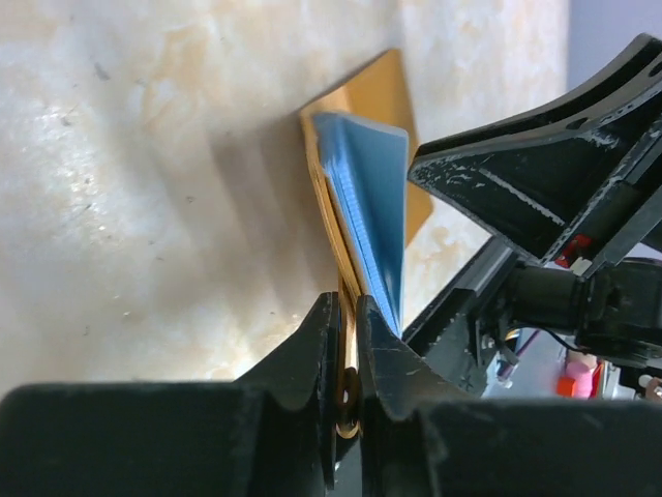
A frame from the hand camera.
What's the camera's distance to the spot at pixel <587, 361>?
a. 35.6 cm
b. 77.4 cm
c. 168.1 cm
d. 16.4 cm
b
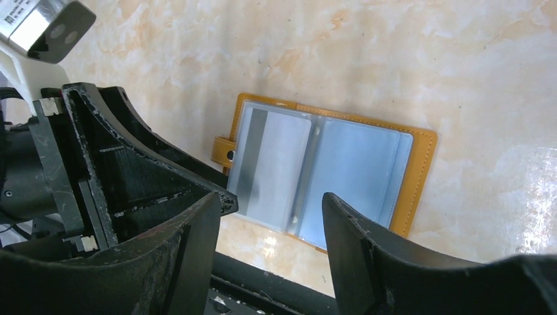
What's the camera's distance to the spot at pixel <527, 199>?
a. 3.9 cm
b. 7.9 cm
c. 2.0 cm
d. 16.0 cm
d
